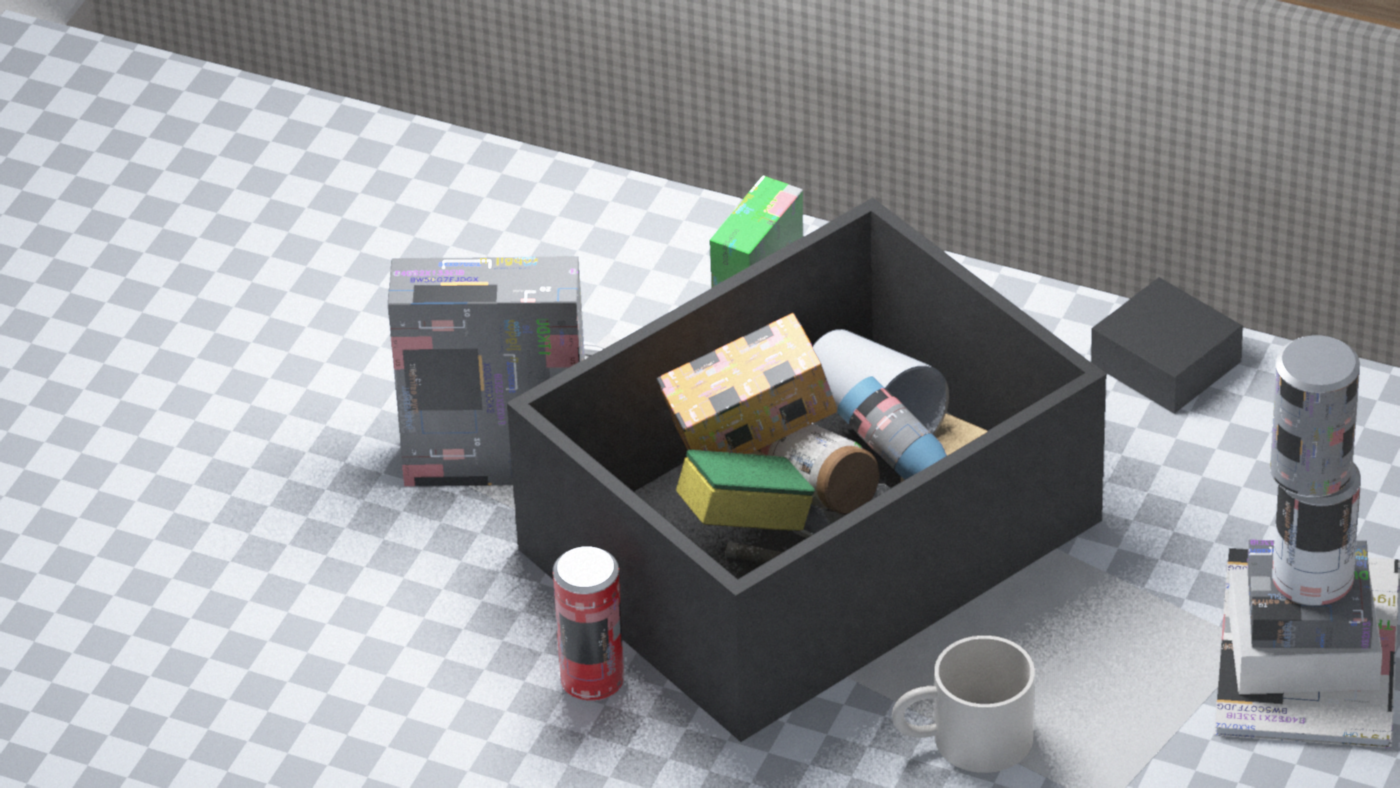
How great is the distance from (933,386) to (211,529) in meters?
0.632

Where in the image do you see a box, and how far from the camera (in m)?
(475, 356), 4.455 m

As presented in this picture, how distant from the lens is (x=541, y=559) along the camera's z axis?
14.667ft

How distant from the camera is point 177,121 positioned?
16.193 ft

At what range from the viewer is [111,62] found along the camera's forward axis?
16.415 feet

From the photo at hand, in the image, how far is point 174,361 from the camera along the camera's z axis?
4.689 meters

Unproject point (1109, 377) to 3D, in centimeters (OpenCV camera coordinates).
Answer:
(36.0, -1.5, 463.7)

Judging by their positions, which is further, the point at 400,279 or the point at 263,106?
the point at 263,106

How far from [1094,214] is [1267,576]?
0.659m

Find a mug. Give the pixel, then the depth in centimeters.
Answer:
(978, 704), 424.1 centimeters

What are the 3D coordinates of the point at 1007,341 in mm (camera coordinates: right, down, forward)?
(261, -45, 4469)

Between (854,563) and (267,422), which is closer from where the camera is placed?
(854,563)

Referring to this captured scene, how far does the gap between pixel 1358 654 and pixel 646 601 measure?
1.918 feet

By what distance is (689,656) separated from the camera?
14.198 feet

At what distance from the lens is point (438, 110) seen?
16.925 feet

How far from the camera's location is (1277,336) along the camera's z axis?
4.900 m

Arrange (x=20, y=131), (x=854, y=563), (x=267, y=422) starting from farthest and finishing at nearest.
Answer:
(x=20, y=131) > (x=267, y=422) > (x=854, y=563)

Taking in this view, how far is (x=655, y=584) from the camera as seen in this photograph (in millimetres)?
4317

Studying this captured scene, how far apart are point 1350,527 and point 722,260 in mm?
622
